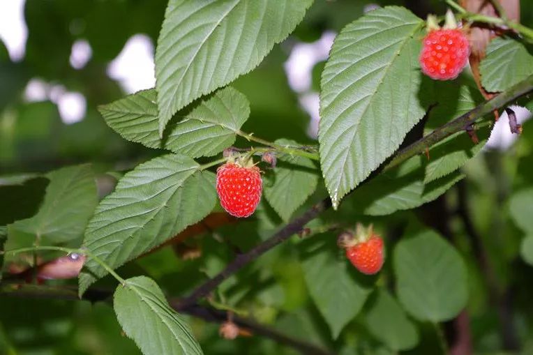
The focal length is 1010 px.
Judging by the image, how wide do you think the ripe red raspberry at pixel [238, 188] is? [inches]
0.6 in.
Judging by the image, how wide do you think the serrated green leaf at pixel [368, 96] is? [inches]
1.3 in.
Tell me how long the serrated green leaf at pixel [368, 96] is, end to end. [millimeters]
63 mm.
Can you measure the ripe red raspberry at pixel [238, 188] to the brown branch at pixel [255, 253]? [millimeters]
45 mm.
